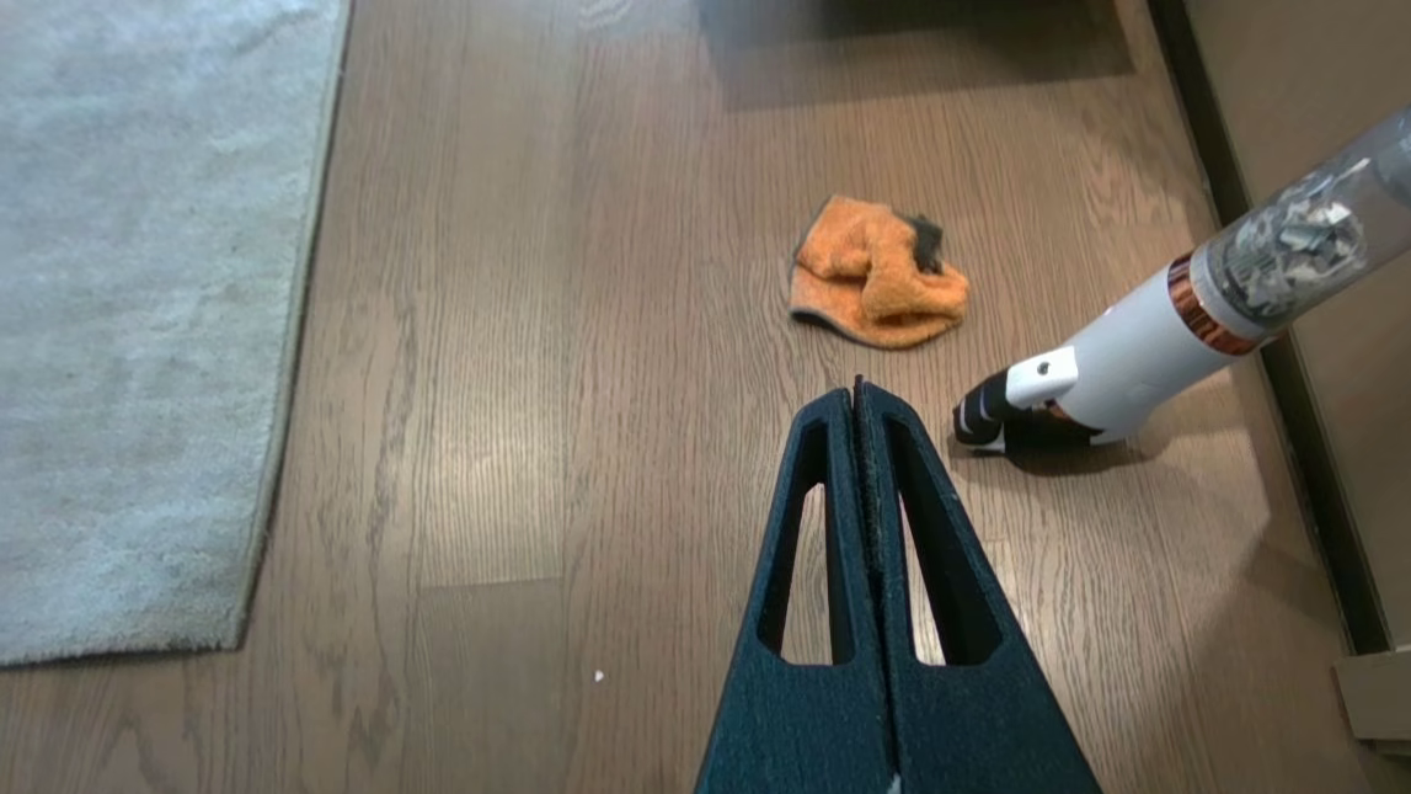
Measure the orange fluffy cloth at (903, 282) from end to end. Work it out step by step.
Real span ≈ 16.7 cm
Edge pixels: (796, 251), (965, 301)
Apparent span = √((965 − 796)² + (301 − 251)²) = 176 px
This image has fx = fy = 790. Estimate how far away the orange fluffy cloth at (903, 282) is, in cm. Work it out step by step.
Depth = focal length × real span / apparent span = 790 × 16.7 / 176 = 75.0 cm
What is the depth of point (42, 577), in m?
0.688
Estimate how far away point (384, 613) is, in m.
0.672
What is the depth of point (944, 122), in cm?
82.3
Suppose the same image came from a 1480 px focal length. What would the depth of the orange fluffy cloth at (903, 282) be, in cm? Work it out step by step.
Depth = focal length × real span / apparent span = 1480 × 16.7 / 176 = 140.4 cm
